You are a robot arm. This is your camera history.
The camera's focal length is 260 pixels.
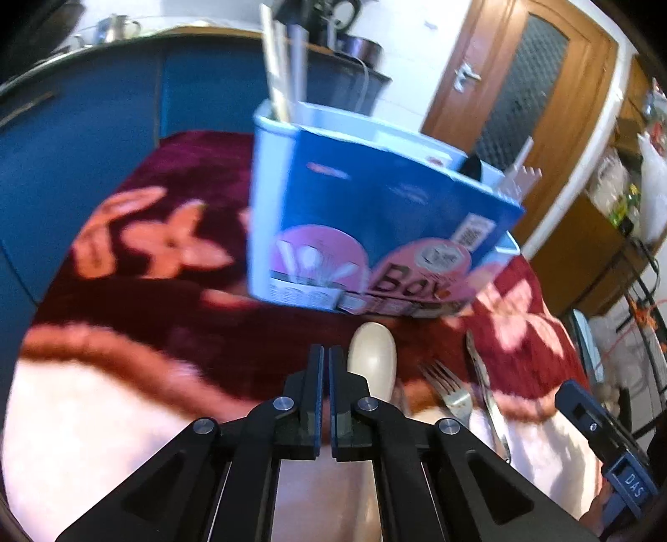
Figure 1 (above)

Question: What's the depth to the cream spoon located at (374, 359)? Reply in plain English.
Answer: It's about 0.141 m away.

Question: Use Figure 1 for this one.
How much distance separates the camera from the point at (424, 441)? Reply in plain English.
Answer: Roughly 0.061 m from the viewpoint.

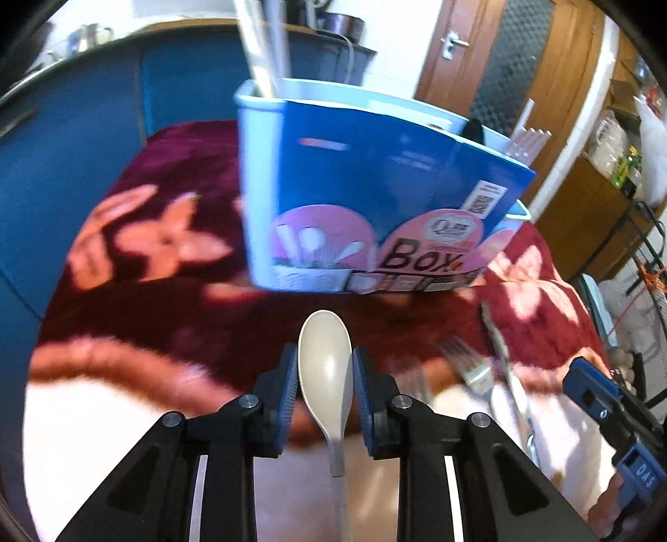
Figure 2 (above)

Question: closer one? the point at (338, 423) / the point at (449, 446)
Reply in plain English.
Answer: The point at (449, 446) is closer to the camera.

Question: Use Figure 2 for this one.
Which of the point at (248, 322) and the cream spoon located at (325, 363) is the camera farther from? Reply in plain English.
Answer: the point at (248, 322)

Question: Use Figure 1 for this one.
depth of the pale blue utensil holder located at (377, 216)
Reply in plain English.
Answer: Its depth is about 0.113 m.

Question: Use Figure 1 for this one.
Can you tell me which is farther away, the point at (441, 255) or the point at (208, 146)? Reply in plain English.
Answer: Looks like the point at (208, 146).

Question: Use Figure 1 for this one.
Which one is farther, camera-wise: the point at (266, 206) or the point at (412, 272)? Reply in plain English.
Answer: Probably the point at (412, 272).

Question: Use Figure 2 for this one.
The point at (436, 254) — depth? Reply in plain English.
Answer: I'd say 0.141 m.

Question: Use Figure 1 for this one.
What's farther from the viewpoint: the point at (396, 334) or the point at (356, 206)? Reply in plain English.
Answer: That would be the point at (396, 334).

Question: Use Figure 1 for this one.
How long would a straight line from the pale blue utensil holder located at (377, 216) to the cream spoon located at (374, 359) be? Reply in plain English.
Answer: I get 0.080 m.

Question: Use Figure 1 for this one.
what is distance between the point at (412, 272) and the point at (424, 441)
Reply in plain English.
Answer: Looks like 0.097 m.

